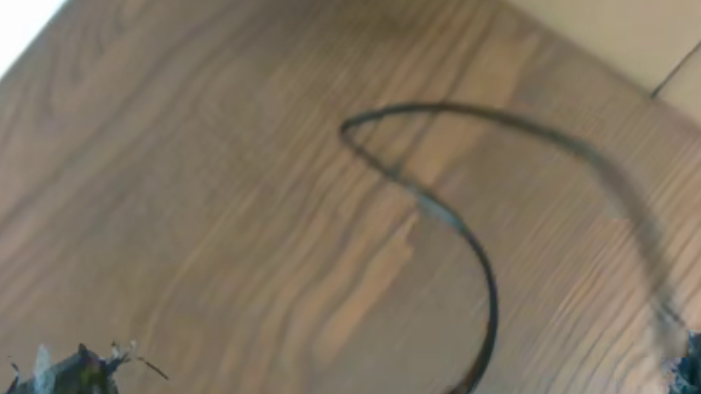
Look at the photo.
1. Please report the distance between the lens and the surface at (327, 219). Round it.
The surface at (327, 219) sits 39 centimetres from the camera.
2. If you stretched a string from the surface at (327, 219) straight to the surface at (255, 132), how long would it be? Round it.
The real-world distance between the surface at (327, 219) and the surface at (255, 132) is approximately 8 centimetres.
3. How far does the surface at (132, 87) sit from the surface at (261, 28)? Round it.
A straight line from the surface at (261, 28) to the surface at (132, 87) would be 11 centimetres long.
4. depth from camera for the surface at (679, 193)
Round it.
From where the picture was taken, the surface at (679, 193) is about 35 centimetres away.
